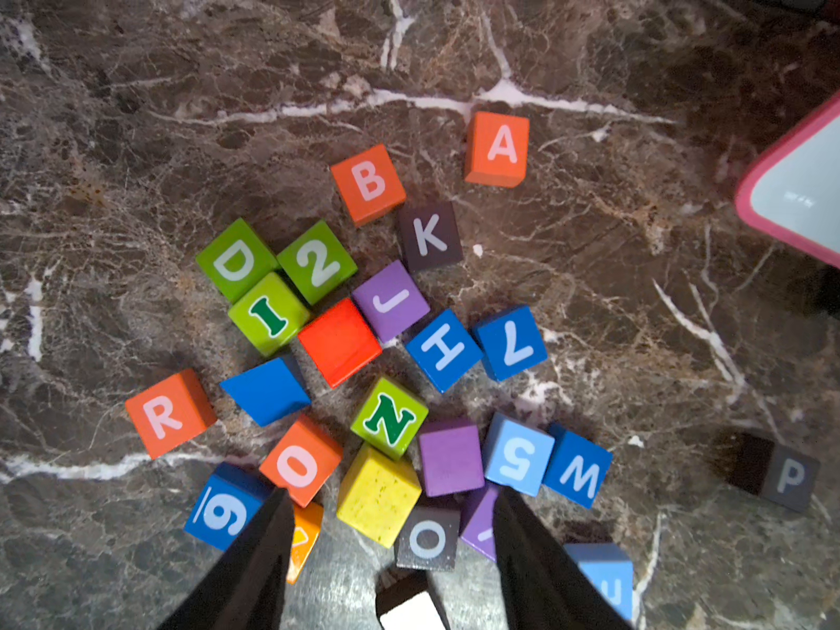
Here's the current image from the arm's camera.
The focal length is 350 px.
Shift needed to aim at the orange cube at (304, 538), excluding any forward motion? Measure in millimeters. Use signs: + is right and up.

[-42, -81]

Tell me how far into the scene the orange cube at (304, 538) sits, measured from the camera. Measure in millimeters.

169

